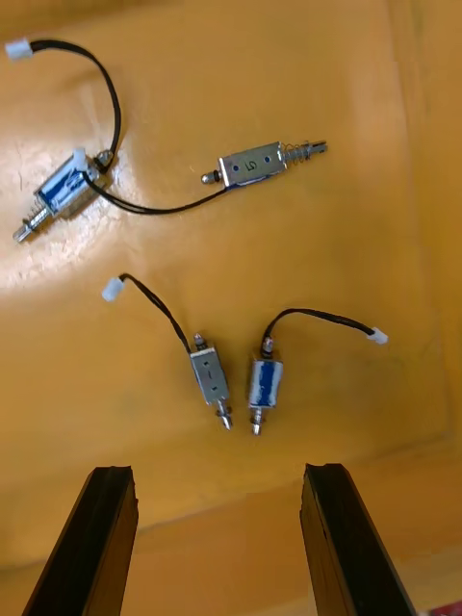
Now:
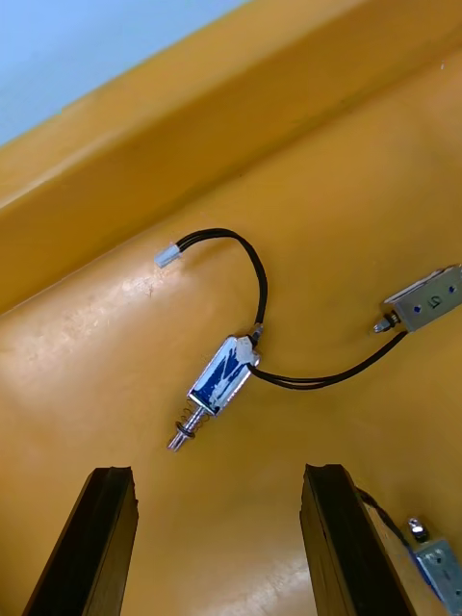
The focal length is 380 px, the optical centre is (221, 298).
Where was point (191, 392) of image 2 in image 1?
[37, 193]
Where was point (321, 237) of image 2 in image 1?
[182, 89]
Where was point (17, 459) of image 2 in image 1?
out of view
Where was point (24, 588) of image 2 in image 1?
out of view
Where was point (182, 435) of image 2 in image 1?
[27, 229]
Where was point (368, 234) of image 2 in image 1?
[222, 99]
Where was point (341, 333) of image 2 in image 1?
[179, 179]
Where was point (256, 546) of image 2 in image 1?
[76, 333]
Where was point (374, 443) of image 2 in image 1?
[186, 275]
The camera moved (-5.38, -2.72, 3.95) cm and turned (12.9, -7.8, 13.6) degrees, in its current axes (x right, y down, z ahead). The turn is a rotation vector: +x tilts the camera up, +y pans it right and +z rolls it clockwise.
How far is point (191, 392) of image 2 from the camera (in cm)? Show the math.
Same point in image 1: (37, 193)
Lens distortion: small
Corrected for the turn = (37, 193) rotated by (-12.9, 7.8, -13.6) degrees = (92, 320)
Disparity in x = 92 - 191 = -99 px
Pixels from centre = 92 - 221 = -129 px
Depth = (focal length * move right - pixels from centre * move ahead) / disparity = (380 * (-5.38) - (-129) * 3.95) / (-99) = (-2044.4 - (-509.55)) / (-99) = -1534.85 / (-99) = 15.5 cm
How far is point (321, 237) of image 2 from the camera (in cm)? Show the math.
Same point in image 1: (182, 89)
Lens distortion: small
Corrected for the turn = (182, 89) rotated by (-12.9, 7.8, -13.6) degrees = (201, 198)
Disparity in x = 201 - 321 = -120 px
Pixels from centre = 201 - 221 = -20 px
Depth = (focal length * move right - pixels from centre * move ahead) / disparity = (380 * (-5.38) - (-20) * 3.95) / (-120) = (-2044.4 - (-79)) / (-120) = -1965.4 / (-120) = 16.4 cm
